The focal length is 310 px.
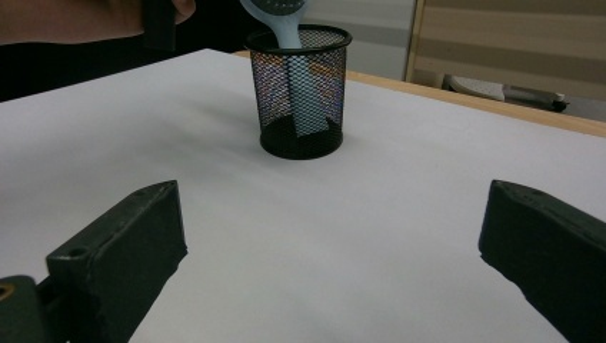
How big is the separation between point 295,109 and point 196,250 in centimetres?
13.3

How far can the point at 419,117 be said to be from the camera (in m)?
0.348

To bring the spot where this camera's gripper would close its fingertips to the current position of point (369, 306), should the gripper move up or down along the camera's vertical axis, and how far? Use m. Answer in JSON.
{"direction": "down", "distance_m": 0.065}

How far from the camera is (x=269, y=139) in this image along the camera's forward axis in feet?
0.940

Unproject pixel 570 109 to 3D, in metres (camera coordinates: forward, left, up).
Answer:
(1.671, -1.456, 0.335)

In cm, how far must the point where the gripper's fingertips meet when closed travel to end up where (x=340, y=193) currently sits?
13.2

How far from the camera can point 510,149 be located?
0.288 meters

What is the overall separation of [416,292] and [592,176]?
200 millimetres

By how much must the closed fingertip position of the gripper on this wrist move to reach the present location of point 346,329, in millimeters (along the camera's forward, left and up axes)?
(43, -13, -73)

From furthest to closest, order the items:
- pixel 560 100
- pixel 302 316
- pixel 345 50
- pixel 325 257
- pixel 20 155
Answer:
pixel 560 100
pixel 20 155
pixel 345 50
pixel 325 257
pixel 302 316

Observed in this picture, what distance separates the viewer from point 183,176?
268 millimetres

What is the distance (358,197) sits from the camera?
23.8 cm

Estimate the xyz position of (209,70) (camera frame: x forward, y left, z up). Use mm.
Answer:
(508, 152, 165)

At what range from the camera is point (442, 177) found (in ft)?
0.835

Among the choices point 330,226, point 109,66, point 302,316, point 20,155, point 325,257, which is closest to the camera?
point 302,316

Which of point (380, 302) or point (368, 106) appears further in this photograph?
point (368, 106)

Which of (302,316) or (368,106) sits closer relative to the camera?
(302,316)

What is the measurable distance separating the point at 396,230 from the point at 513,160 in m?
0.147

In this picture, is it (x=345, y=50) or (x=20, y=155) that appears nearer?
(x=345, y=50)

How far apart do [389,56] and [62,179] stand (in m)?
1.420

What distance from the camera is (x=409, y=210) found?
0.224 m

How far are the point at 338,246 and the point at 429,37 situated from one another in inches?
54.64

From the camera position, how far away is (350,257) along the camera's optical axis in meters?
0.192

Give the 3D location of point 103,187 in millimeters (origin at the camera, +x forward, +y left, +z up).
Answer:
(256, 165, -14)

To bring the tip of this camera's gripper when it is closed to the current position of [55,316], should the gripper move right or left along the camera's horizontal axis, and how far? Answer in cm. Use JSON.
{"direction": "left", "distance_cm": 5.0}

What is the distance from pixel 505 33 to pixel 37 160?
4.646 feet

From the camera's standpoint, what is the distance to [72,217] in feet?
0.745
